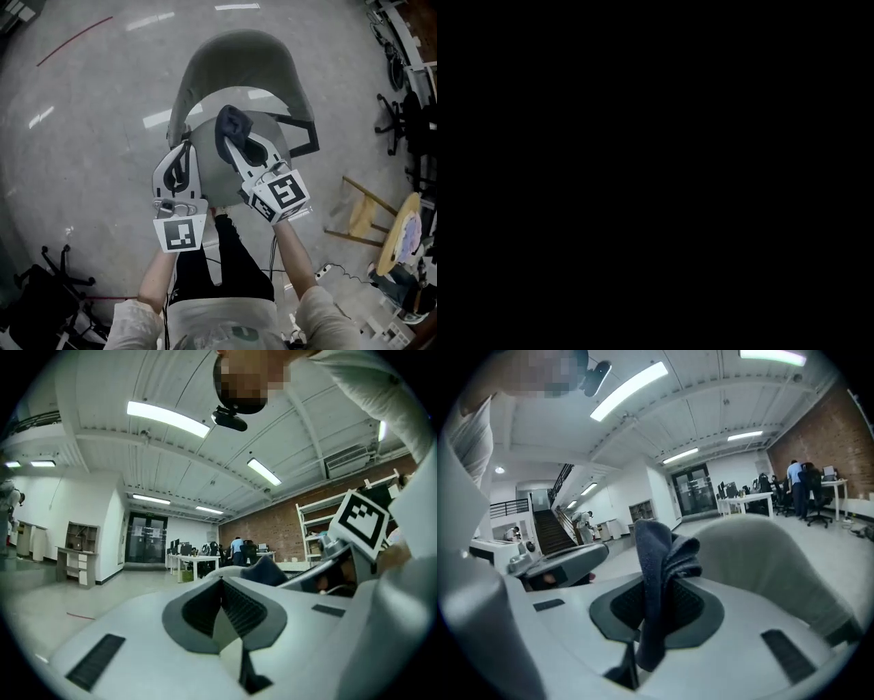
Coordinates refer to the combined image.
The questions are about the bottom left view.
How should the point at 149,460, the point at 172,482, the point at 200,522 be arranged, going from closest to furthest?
the point at 149,460 < the point at 172,482 < the point at 200,522

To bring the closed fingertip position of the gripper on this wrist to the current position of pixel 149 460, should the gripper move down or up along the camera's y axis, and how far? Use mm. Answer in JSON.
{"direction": "up", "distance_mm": 1592}

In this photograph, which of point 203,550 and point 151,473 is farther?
point 203,550

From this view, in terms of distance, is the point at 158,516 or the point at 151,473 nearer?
the point at 151,473

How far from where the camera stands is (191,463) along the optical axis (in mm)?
2209

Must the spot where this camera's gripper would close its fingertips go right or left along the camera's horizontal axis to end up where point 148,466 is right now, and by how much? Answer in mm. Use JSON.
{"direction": "left", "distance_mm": 1753}

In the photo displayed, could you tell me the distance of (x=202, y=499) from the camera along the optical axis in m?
4.00

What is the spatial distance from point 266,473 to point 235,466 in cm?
79.7

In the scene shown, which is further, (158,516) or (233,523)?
(233,523)

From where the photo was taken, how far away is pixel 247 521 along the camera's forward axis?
4.78 metres

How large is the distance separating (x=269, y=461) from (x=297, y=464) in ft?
2.84

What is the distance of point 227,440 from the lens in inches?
66.15

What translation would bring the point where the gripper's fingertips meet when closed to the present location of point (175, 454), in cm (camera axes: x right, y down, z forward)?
(-85.1, -145.8, 160.8)

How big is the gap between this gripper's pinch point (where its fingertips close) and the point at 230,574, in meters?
0.26

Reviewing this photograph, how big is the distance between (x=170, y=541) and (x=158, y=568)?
1356mm

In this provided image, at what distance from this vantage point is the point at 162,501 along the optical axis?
9.956ft

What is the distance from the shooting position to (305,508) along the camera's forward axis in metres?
2.29

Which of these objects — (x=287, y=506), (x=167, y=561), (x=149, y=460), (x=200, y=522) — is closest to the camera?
(x=149, y=460)

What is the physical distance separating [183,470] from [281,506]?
11.511ft

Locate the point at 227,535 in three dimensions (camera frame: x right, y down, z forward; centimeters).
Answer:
(53.9, 58.0, 582.4)

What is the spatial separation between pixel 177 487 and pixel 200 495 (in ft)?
3.09

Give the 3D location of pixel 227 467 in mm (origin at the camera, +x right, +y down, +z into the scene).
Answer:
(239, -1480, 2391)

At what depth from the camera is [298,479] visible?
2.65 m

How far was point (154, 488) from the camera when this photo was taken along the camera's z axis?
304.8 cm

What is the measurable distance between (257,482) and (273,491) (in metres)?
0.91

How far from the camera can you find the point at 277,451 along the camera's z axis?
1.84 m

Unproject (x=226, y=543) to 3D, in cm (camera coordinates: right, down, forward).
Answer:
(49.8, 100.6, 576.9)
